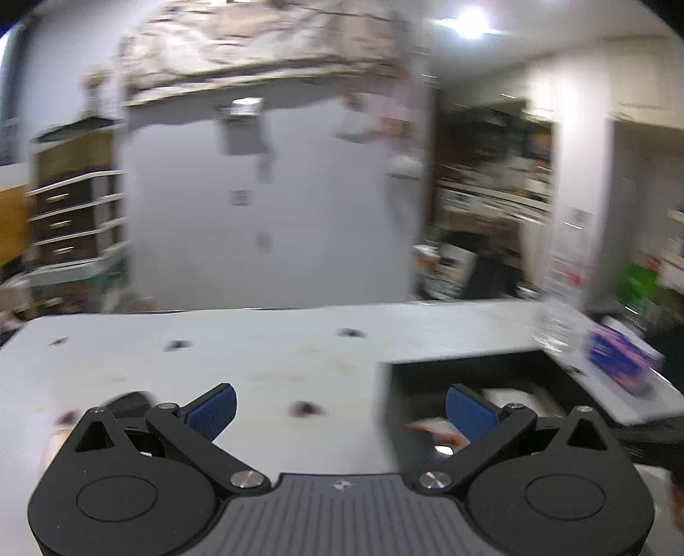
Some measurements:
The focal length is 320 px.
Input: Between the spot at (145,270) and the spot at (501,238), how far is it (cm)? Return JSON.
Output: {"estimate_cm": 142.5}
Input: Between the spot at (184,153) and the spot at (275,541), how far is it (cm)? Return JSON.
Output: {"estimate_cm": 116.4}
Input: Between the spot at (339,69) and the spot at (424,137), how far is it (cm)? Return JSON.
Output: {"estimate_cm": 39.1}
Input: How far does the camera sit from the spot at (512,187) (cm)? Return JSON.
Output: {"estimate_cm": 243.3}
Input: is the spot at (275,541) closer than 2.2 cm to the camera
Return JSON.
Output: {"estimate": false}
